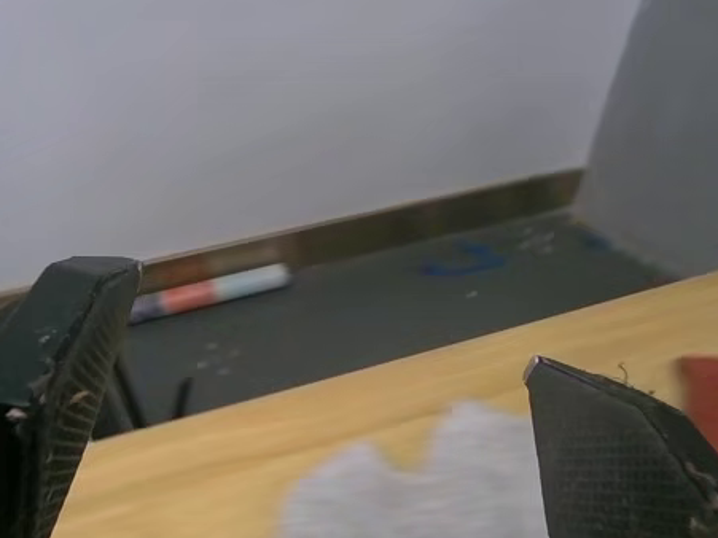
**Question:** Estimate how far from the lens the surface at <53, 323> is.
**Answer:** Seen from the camera, the surface at <53, 323> lies at a depth of 66 mm.

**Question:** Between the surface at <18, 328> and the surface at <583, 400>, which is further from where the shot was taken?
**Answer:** Between the surface at <583, 400> and the surface at <18, 328>, the object deeper in the scene is the surface at <583, 400>.

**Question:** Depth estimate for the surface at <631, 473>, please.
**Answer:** In this image, the depth of the surface at <631, 473> is roughly 79 mm.

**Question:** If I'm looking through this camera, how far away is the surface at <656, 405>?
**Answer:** The depth of the surface at <656, 405> is 82 mm.

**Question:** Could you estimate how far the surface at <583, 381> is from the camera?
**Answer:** The surface at <583, 381> is at a depth of 93 mm.

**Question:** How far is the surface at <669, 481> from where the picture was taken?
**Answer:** The distance between the lens and the surface at <669, 481> is 73 mm.

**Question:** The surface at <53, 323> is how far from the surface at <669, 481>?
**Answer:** Between the surface at <669, 481> and the surface at <53, 323>, the distance is 72 mm.

